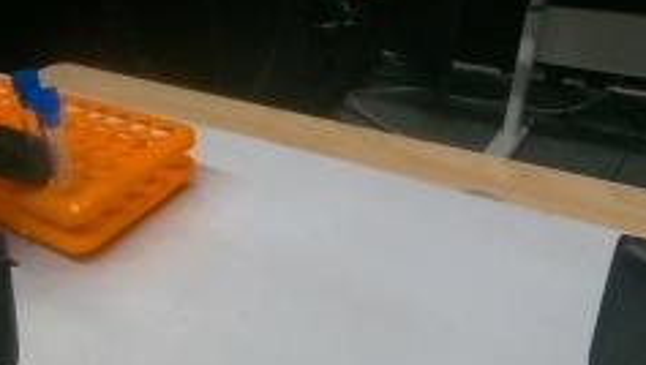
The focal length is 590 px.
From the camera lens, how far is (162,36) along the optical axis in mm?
1769

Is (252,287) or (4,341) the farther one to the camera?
(252,287)

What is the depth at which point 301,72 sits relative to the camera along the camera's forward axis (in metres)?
1.759

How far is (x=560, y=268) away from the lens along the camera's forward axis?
371mm

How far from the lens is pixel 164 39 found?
1.767 meters

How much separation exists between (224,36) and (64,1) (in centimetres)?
44.4

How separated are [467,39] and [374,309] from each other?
79.16 inches

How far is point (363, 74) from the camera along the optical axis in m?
2.238

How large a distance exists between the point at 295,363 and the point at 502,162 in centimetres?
29.4

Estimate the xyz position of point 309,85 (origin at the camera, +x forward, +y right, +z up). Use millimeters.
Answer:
(1850, -49, 294)

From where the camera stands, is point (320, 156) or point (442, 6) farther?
point (442, 6)

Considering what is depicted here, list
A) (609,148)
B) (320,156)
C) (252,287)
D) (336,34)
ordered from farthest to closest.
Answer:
(336,34), (609,148), (320,156), (252,287)

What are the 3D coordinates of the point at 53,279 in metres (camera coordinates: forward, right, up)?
(0.349, -0.169, -0.060)

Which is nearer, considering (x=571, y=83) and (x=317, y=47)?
(x=317, y=47)

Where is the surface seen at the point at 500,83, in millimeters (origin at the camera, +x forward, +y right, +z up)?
(2219, 612, 346)

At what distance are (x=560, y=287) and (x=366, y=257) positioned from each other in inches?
4.35

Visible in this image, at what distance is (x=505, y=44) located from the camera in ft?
7.137

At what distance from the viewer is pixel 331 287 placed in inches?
13.81

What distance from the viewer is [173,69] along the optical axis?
1.814 meters

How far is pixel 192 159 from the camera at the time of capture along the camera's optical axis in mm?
434

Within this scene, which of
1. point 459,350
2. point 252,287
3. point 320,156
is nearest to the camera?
point 459,350

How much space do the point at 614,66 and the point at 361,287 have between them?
5.006 feet

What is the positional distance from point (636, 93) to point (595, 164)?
0.497 m
